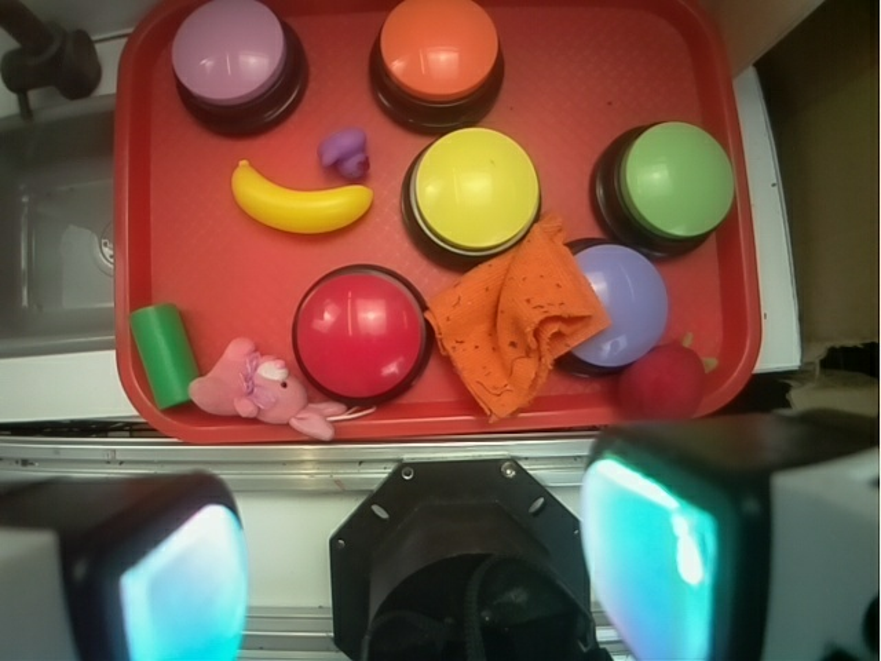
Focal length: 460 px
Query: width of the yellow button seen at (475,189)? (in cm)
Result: 7.8
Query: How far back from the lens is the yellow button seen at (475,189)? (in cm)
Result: 26.5
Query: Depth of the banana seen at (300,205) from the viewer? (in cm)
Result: 27.1
